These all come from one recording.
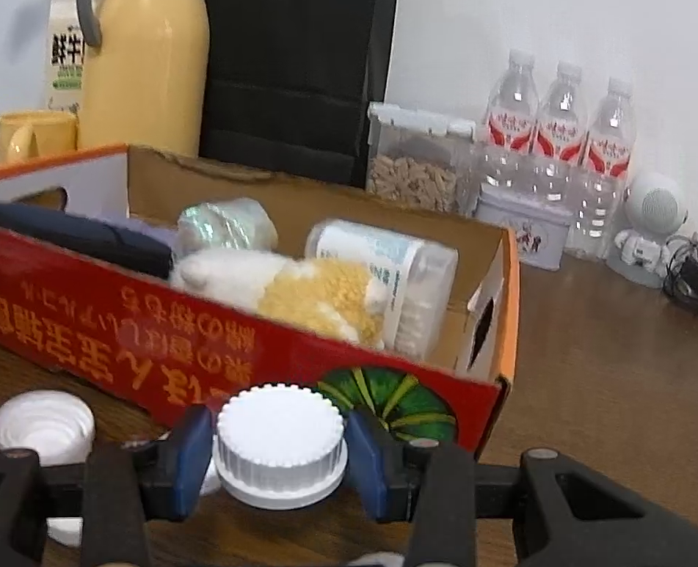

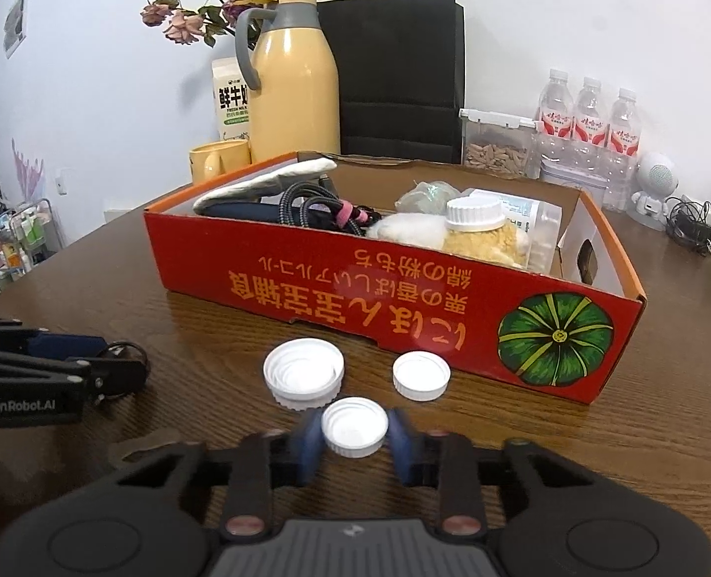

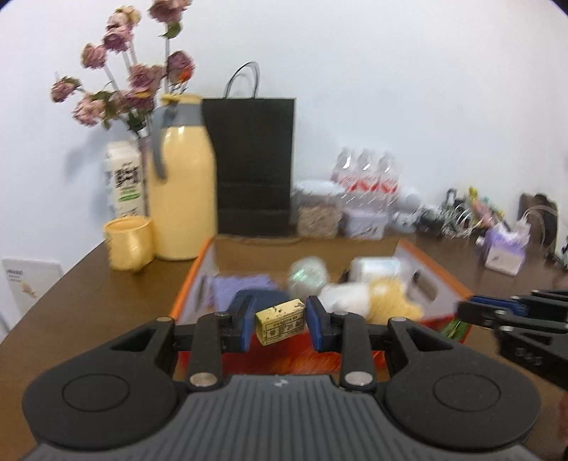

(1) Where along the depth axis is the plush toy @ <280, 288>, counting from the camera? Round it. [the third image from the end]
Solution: 26 cm from the camera.
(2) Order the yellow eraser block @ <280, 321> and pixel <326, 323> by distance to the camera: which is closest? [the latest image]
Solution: Pixel <326, 323> is closest.
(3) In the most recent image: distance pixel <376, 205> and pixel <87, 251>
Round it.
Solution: I'd say 91 cm.
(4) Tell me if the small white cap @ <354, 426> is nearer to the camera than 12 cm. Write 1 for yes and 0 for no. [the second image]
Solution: 0
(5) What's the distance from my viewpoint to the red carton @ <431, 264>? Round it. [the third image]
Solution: That's 34 cm.
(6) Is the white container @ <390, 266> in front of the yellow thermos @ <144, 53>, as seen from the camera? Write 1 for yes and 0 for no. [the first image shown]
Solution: 1
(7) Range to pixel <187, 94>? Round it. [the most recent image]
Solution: 41 cm.
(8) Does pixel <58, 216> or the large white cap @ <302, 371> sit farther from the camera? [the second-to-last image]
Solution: The farther one is pixel <58, 216>.
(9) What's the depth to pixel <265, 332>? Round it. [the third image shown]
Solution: Pixel <265, 332> sits about 13 cm away.
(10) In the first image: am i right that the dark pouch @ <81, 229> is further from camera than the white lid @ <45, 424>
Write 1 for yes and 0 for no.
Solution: 1
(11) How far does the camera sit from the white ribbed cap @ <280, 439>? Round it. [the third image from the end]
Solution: Approximately 13 cm.
